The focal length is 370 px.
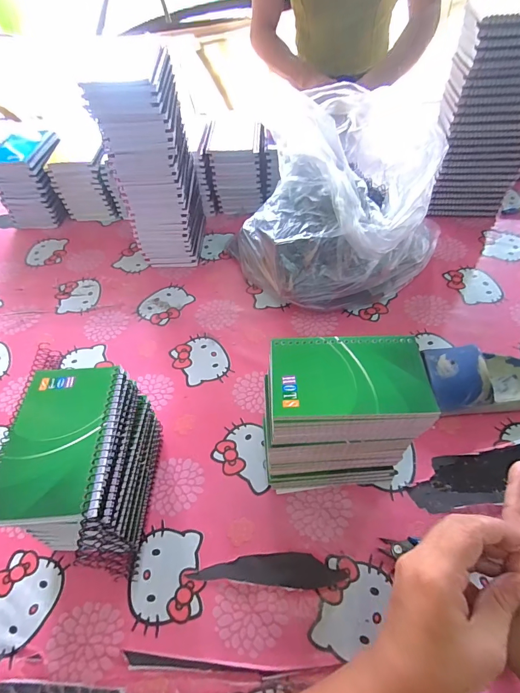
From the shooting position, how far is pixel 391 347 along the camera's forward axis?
329 mm

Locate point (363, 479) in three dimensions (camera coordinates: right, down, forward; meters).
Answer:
(0.111, 0.143, 0.396)

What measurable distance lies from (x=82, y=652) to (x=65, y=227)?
0.695 meters

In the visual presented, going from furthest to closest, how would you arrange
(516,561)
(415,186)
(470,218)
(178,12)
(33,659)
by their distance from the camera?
1. (178,12)
2. (470,218)
3. (415,186)
4. (33,659)
5. (516,561)

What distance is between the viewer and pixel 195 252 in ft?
2.086

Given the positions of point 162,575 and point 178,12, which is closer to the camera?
point 162,575

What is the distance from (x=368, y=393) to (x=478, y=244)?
19.45 inches

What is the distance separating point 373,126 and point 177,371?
0.468 metres

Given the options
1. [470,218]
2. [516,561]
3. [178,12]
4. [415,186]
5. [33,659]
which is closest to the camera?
[516,561]

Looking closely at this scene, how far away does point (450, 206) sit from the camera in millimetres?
658

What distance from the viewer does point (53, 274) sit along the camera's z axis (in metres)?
0.650

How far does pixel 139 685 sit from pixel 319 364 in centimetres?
31.0

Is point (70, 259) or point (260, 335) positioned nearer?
point (260, 335)

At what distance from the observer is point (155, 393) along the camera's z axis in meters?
0.484

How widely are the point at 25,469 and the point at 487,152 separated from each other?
2.480 feet

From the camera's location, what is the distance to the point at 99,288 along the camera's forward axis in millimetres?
622

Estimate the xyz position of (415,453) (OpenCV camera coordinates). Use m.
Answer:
(0.177, 0.122, 0.418)

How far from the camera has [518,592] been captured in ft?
0.757

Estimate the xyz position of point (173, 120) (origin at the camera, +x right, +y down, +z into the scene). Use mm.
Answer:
(-111, -290, 470)

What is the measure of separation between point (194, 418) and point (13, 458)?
208 mm

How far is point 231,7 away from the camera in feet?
4.350

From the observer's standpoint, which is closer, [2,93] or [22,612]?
[22,612]

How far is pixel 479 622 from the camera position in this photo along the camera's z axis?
0.217m
